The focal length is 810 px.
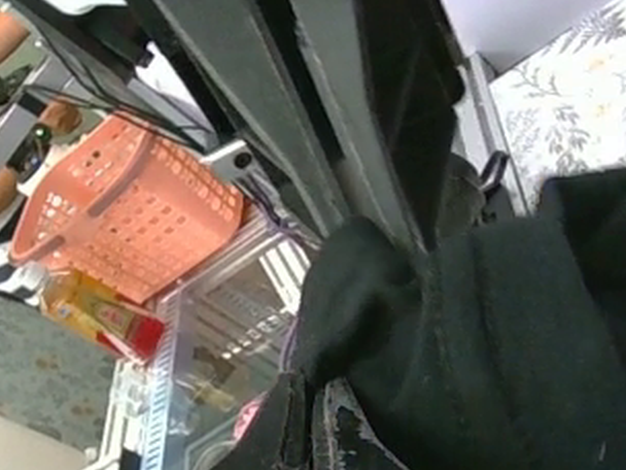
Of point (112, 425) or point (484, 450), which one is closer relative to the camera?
point (484, 450)

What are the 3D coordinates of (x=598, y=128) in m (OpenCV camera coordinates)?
(0.244, -0.090, 0.692)

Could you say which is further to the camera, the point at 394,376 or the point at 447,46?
the point at 447,46

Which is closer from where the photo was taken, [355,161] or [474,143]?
[355,161]

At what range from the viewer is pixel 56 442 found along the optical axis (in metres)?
1.699

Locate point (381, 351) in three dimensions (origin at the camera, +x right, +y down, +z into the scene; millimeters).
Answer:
(11, 19, 133)

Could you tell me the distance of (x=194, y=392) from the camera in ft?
3.176

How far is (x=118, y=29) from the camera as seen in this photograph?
0.560m

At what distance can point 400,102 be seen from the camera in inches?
7.78

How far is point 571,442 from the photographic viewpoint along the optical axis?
106 mm

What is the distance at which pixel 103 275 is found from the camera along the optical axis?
100.7cm

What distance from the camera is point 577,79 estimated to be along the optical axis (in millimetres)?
747

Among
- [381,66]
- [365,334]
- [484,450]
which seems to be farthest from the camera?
[381,66]

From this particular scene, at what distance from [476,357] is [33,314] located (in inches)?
106.96

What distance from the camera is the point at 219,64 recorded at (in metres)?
0.183

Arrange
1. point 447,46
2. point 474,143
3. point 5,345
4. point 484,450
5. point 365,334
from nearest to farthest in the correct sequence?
point 484,450 → point 365,334 → point 447,46 → point 474,143 → point 5,345

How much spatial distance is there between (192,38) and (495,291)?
0.324ft

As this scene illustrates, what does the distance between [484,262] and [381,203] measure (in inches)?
1.82

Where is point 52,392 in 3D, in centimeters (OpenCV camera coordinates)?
(-82.0, 49.7, 251.3)

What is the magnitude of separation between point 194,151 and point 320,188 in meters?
0.777

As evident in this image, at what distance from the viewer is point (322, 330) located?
0.470 feet

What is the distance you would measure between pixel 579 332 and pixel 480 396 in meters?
0.016
